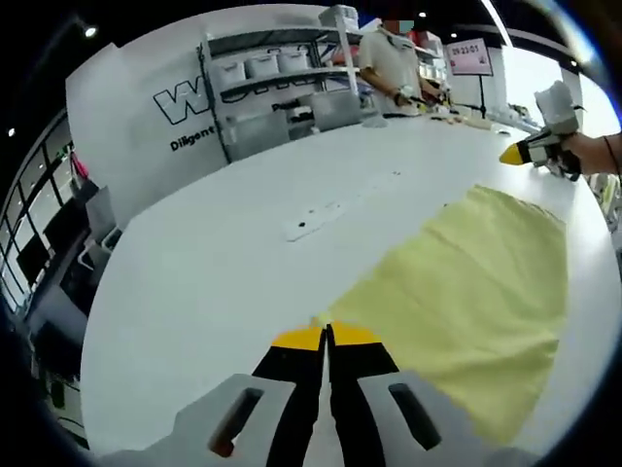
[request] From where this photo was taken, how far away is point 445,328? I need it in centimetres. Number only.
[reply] 13
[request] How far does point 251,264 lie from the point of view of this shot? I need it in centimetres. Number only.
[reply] 25
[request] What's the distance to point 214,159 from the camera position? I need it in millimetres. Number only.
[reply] 2075
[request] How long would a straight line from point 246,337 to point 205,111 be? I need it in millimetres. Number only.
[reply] 2463
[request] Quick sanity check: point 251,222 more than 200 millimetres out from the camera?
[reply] yes
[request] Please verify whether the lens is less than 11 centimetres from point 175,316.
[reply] no
